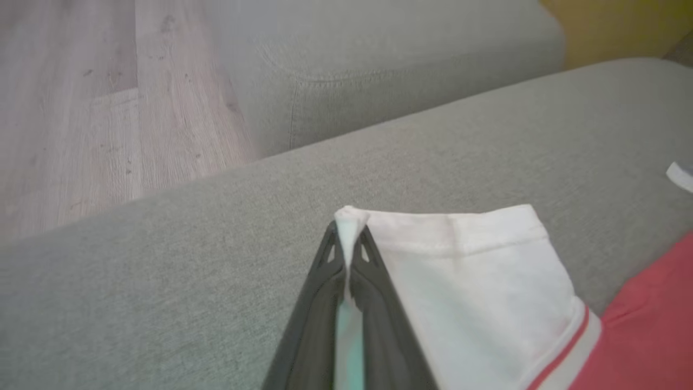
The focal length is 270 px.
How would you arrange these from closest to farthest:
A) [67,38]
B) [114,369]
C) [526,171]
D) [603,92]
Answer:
[114,369] < [526,171] < [603,92] < [67,38]

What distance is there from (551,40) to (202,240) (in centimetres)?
59.1

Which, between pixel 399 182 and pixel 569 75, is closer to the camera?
pixel 399 182

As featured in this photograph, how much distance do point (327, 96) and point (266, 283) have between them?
0.24 m

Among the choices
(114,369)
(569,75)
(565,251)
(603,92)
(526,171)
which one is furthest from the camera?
(569,75)

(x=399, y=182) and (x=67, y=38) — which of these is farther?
(x=67, y=38)

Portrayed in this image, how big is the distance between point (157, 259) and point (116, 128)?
0.76m

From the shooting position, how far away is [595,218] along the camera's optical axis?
0.17 metres

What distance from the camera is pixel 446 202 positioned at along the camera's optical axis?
0.17 metres

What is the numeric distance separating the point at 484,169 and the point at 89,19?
1503 millimetres

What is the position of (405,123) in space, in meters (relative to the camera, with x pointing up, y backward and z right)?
(0.076, -0.245, 0.056)

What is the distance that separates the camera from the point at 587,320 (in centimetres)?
12.7

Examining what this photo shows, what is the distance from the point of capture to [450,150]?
0.21 metres

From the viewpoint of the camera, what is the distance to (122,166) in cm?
62.2

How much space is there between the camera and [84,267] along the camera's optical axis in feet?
0.48

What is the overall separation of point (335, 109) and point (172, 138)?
56.5cm

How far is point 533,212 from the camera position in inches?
6.38

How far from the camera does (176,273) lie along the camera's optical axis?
14.5cm

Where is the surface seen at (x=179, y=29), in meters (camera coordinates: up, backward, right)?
(0.652, -0.946, -0.612)

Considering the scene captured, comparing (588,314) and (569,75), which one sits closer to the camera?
(588,314)

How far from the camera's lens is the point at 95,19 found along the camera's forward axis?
0.96 metres

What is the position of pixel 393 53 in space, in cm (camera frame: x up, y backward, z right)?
(19.3, -33.3, 6.0)

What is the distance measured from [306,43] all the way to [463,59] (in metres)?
0.21
